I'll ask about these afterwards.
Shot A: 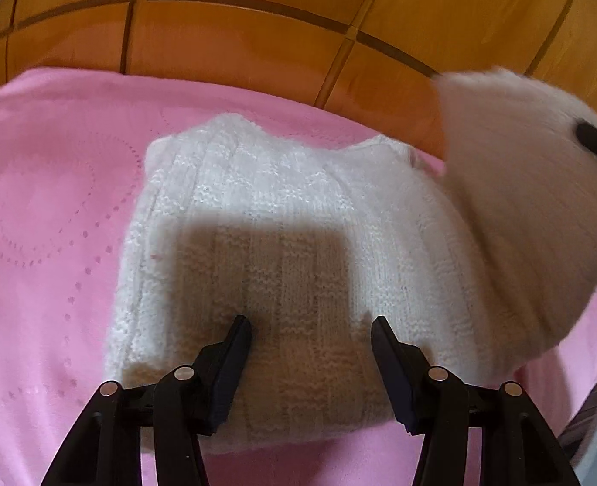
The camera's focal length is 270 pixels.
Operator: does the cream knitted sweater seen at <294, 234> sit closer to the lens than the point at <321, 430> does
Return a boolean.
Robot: False
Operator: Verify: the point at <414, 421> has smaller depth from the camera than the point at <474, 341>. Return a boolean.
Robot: True
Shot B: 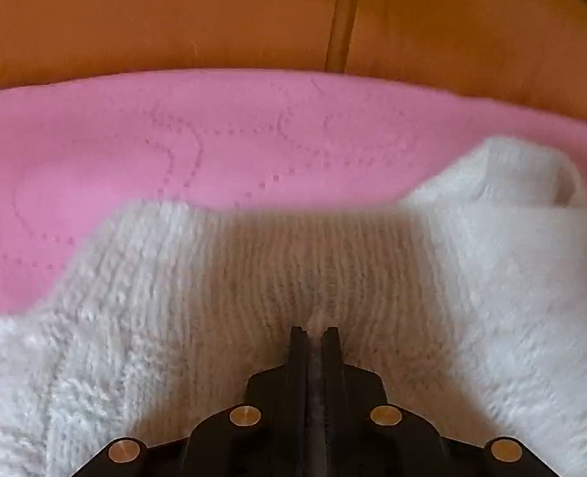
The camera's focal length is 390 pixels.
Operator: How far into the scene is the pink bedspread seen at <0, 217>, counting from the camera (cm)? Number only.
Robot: 16
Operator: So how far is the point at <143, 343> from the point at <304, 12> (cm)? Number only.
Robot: 28
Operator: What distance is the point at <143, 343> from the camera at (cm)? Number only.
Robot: 12
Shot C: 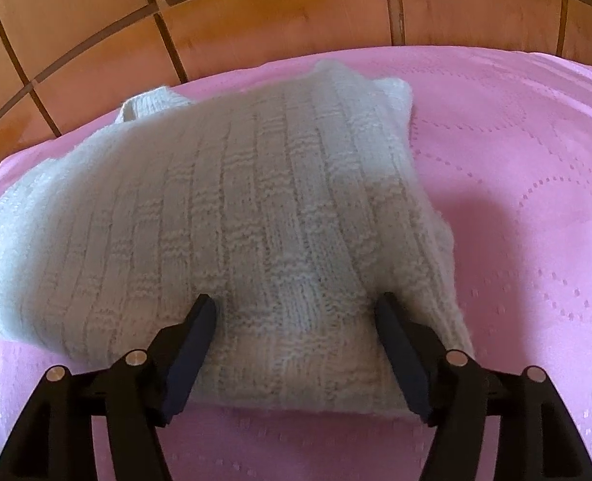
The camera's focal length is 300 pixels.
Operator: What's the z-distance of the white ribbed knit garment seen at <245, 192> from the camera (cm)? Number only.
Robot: 13
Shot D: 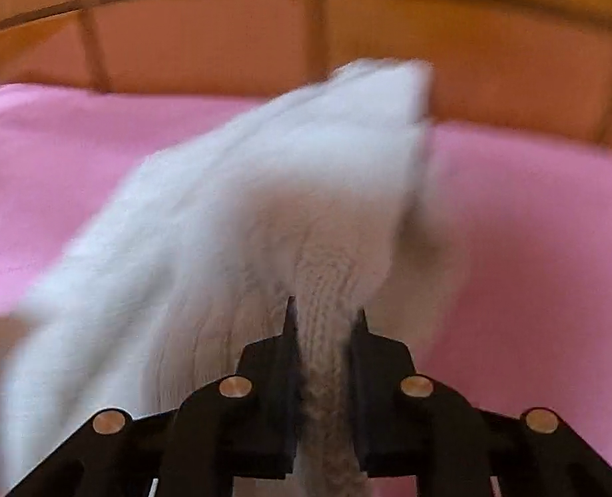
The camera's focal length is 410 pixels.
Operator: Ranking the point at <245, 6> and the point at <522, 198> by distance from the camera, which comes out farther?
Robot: point at <245, 6>
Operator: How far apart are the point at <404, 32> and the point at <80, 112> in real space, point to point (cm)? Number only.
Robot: 45
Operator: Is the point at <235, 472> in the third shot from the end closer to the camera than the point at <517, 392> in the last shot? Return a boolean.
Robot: True
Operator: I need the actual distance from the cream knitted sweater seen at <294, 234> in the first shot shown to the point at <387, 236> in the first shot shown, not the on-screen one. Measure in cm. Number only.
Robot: 6
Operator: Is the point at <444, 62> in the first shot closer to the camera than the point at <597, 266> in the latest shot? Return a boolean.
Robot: False
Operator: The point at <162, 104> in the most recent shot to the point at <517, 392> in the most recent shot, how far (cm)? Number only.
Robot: 51
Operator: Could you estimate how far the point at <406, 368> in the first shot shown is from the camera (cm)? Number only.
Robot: 8
